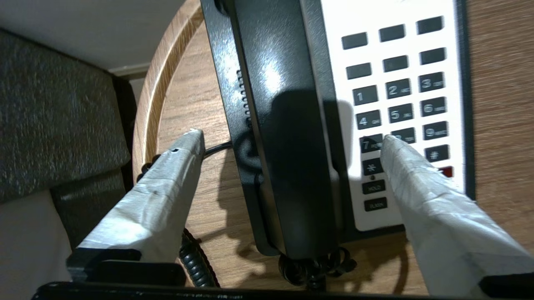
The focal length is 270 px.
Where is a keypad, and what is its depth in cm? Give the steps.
Pixel: (368, 119)
Opposite edges: (356, 122), (380, 117)
Size in pixels = √((380 - 356)² + (122 - 117)²) = 25 px
Physical size ≈ 1.5 cm
Distance from the camera = focal length × physical size / size in pixels = 270 × 1.5 / 25 = 16.2 cm
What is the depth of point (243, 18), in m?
0.132
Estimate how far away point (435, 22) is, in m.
0.156
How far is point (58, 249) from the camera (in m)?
0.468
